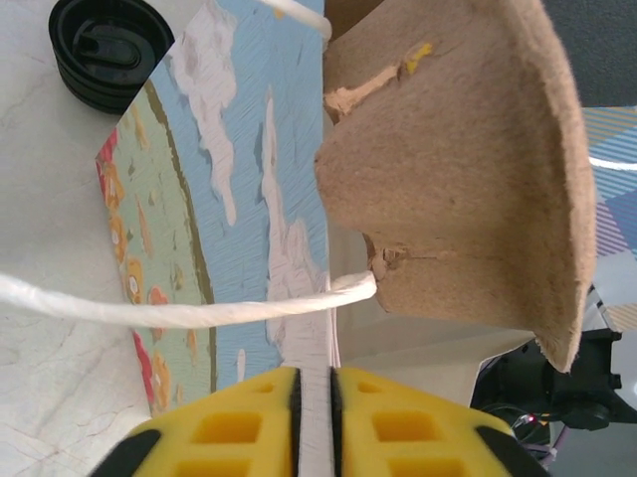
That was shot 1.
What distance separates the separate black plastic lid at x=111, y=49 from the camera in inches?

12.6 inches.

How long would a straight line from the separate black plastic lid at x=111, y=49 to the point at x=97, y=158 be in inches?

3.7 inches.

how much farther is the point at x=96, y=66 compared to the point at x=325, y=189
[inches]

9.0 inches.

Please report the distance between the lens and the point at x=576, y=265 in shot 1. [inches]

2.4 inches.

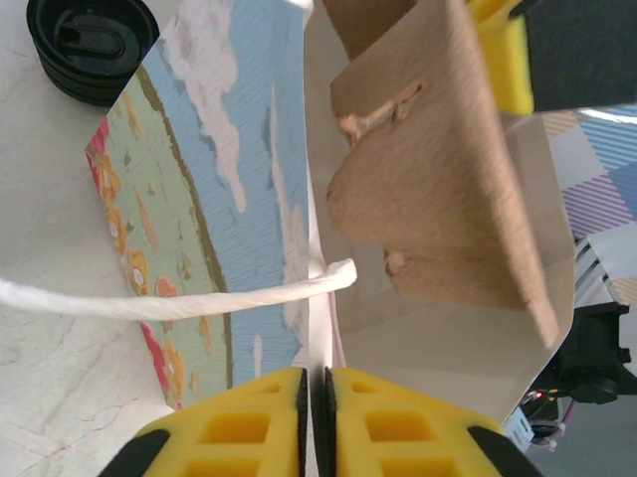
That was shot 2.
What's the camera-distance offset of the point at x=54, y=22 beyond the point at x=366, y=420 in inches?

9.1 inches.

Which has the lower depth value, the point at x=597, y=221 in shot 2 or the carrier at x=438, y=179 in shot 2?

The carrier at x=438, y=179 in shot 2.

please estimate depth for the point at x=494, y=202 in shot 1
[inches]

2.6 inches.

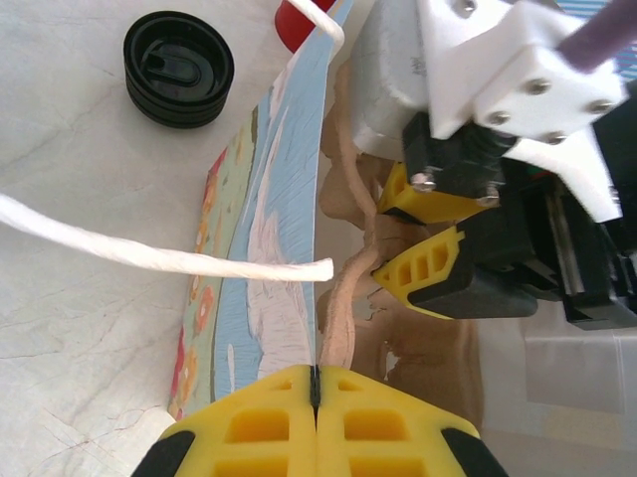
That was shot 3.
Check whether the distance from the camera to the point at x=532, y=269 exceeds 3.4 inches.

Yes.

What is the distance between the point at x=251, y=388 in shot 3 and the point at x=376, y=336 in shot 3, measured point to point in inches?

6.1 inches.

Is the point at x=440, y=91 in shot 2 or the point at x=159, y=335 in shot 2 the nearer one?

The point at x=440, y=91 in shot 2.

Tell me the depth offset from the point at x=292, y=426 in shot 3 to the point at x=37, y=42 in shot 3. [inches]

10.6 inches.

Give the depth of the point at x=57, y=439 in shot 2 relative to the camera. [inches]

10.3 inches.

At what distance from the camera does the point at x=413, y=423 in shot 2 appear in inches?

2.7 inches.

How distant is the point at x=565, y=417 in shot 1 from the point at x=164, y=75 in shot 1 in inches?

18.5 inches.

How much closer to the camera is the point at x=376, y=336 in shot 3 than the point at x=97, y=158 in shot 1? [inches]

3.5 inches.

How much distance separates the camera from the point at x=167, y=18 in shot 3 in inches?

13.0 inches.

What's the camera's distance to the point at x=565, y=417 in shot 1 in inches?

15.6 inches.

